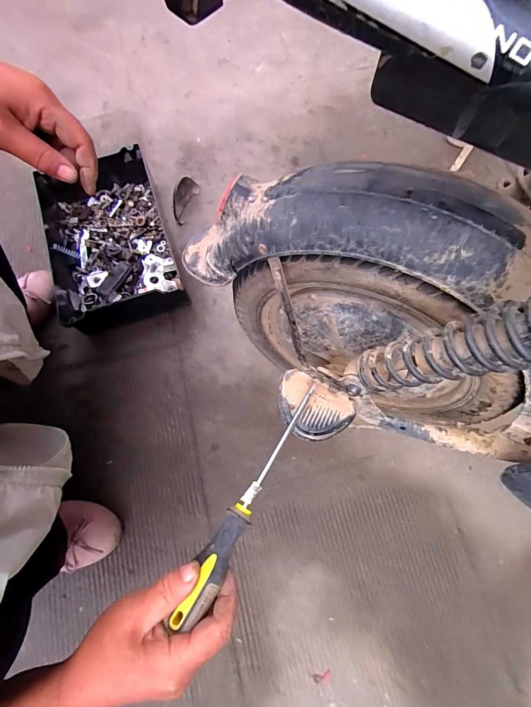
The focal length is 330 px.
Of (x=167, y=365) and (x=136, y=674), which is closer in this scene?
(x=136, y=674)

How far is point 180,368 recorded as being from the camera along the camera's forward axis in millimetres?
609

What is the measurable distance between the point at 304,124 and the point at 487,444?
76.8 cm

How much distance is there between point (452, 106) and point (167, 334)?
552 mm

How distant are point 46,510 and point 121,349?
14.56 inches

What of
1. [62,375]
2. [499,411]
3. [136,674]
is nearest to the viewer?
[136,674]

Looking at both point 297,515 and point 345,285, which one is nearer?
point 345,285

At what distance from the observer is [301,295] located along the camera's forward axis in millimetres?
373

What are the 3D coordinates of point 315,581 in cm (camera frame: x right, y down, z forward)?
(7.8, 36.1, 51.7)

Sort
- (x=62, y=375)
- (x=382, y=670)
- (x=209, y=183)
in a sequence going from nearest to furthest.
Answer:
(x=382, y=670) < (x=62, y=375) < (x=209, y=183)

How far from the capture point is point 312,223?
25.5cm

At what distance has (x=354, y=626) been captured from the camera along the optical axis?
50.0 centimetres

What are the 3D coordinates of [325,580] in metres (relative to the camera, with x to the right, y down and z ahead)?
(0.095, 0.360, 0.518)

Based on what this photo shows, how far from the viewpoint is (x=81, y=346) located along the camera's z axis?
62.4 cm

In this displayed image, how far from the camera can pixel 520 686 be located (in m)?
0.478

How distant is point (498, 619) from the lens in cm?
50.1

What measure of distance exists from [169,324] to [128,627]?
465 millimetres

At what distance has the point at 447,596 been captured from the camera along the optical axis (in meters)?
0.507

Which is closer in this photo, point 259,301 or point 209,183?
point 259,301

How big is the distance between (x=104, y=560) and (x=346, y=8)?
2.226ft

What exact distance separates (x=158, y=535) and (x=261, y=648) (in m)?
0.226

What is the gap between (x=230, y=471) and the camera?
55.6 centimetres

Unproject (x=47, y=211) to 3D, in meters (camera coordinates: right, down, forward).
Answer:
(-0.446, -0.289, 0.668)
